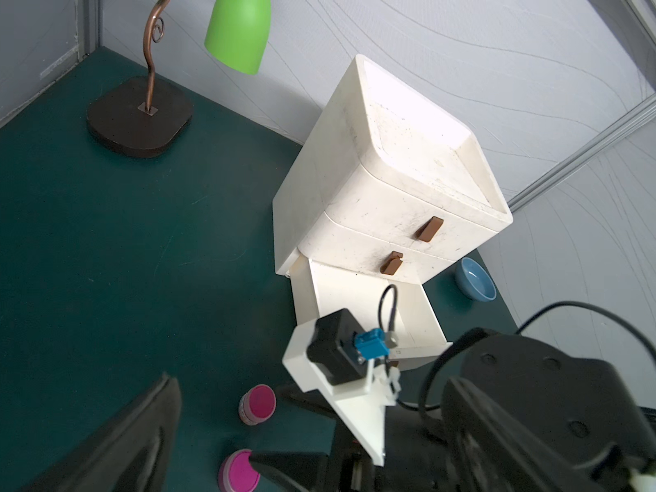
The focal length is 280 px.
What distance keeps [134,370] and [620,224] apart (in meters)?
1.02

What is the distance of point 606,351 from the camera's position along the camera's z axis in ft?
2.24

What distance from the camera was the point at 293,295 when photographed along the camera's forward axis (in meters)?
0.42

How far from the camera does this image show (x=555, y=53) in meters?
0.62

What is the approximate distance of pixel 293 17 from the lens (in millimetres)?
533

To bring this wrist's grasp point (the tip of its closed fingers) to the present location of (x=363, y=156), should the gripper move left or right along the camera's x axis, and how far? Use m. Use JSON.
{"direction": "right", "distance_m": 0.042}

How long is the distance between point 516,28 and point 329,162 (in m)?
0.55

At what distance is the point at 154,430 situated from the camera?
8.1 centimetres

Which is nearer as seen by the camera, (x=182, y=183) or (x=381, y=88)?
(x=381, y=88)

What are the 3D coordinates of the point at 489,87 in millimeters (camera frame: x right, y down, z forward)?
(377, -349, 661)

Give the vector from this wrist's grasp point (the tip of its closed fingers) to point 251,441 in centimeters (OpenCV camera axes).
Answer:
(-8.0, 15.2, 20.6)

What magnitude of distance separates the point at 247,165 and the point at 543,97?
0.72 meters

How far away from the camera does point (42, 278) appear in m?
0.27

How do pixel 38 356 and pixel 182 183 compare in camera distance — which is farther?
pixel 182 183

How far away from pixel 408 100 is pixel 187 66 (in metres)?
0.49

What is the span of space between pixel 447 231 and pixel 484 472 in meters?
0.32

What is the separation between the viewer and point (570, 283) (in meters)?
0.77

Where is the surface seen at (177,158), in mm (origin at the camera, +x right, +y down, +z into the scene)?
(-261, -142, 458)

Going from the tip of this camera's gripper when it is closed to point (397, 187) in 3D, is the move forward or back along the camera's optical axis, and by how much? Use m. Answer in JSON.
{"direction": "forward", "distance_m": 0.204}

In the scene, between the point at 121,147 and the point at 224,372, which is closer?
the point at 224,372

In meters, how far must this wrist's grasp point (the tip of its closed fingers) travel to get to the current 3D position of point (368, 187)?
0.24

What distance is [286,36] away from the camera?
0.56 metres

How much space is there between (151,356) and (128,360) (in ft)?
0.07

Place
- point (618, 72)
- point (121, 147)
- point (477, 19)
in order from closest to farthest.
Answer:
point (121, 147), point (477, 19), point (618, 72)

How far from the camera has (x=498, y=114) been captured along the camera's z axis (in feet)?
2.34

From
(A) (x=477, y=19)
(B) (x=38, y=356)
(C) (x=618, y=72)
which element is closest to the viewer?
(B) (x=38, y=356)

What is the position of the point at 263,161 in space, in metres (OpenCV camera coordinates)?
(-0.140, -0.169, 0.578)
